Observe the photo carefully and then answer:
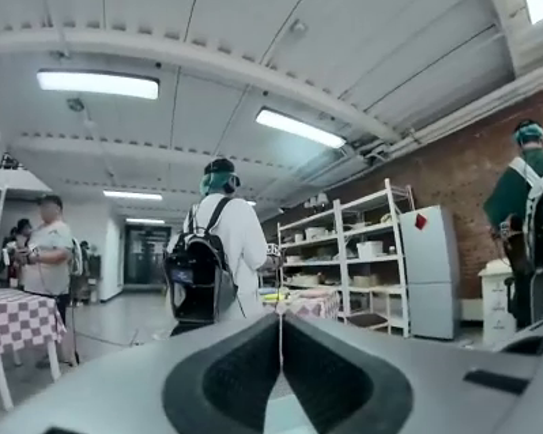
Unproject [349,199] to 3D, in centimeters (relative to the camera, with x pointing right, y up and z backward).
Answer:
(149.0, 33.7, -378.6)

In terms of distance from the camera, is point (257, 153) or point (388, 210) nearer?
point (388, 210)

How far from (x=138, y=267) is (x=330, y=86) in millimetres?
5870

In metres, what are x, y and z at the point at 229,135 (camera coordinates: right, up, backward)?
(-0.636, 1.221, -2.917)

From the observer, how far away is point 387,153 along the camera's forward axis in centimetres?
284.0

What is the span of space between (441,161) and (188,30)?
10.983 ft

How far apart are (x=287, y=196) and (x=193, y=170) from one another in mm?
2519

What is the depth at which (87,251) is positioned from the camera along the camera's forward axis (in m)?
4.031

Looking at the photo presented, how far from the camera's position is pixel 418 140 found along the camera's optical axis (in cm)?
241.4

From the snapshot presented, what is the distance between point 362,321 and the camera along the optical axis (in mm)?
1896

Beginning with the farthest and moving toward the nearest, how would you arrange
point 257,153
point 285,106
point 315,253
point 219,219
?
1. point 315,253
2. point 257,153
3. point 285,106
4. point 219,219

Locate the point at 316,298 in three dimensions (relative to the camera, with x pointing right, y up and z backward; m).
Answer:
(0.328, -0.606, -1.442)

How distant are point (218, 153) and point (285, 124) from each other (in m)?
1.639

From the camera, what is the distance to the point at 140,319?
10.416 feet

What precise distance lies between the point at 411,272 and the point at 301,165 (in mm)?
2727

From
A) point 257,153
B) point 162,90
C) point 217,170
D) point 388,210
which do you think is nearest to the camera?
point 217,170

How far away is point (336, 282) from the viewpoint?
337.8cm

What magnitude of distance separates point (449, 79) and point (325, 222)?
2.968m

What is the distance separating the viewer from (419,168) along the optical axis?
8.562 ft

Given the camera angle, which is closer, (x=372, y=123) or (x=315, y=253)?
(x=372, y=123)

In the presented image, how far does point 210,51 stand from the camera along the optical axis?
152.2 centimetres

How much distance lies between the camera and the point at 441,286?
1840mm

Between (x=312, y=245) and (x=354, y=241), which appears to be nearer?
(x=354, y=241)
